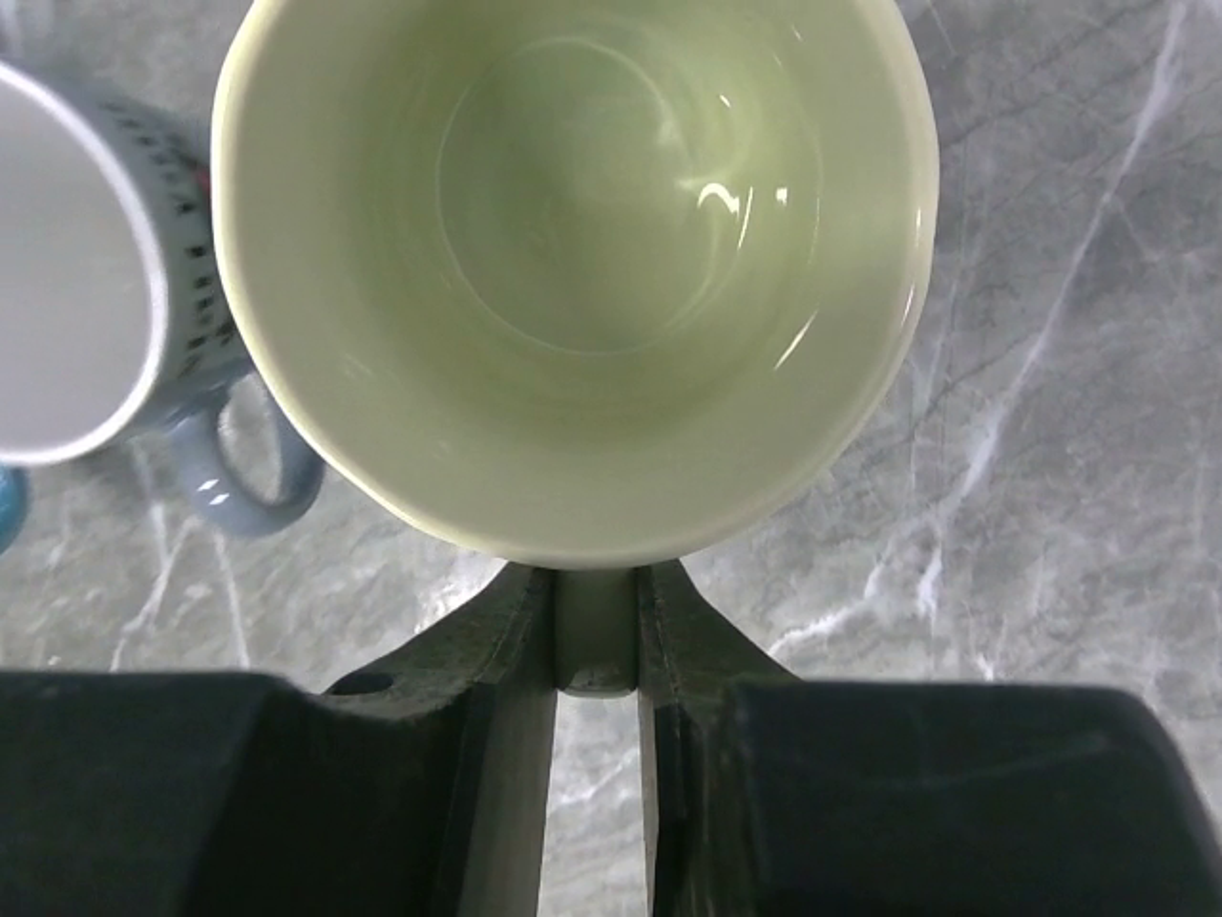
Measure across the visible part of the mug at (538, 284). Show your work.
Actual span: about 9.3 cm
Edges: (226, 284), (927, 284)
Span in pixels = 927 - 226 = 701 px
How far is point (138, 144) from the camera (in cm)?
12.4
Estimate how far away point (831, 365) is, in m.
0.108
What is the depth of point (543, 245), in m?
0.159
